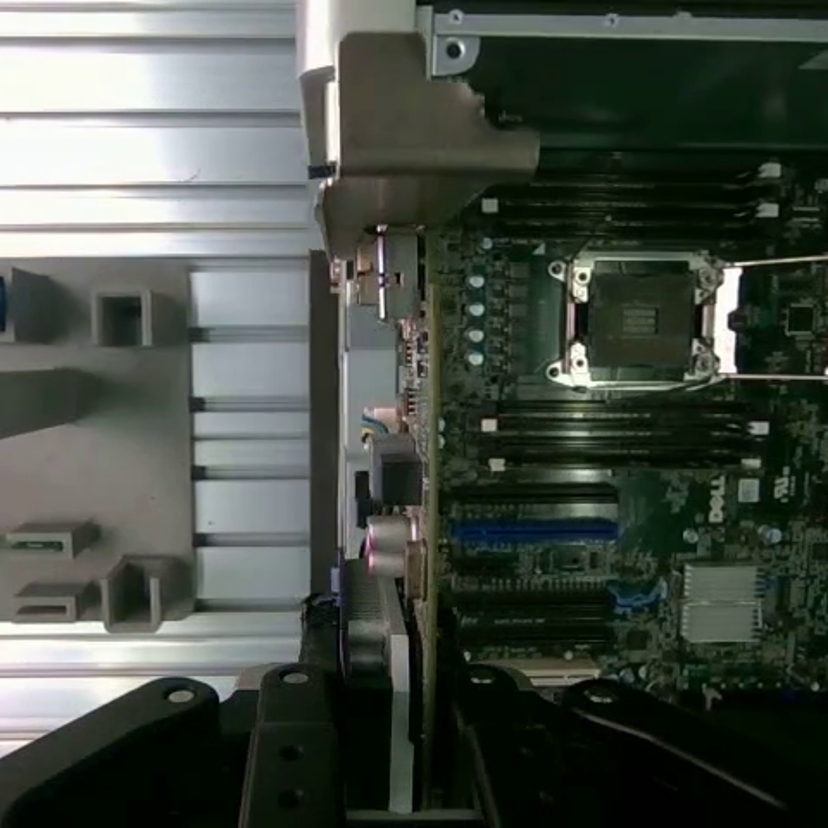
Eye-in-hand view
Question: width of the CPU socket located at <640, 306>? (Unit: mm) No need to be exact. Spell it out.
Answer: Eighty-one millimetres.

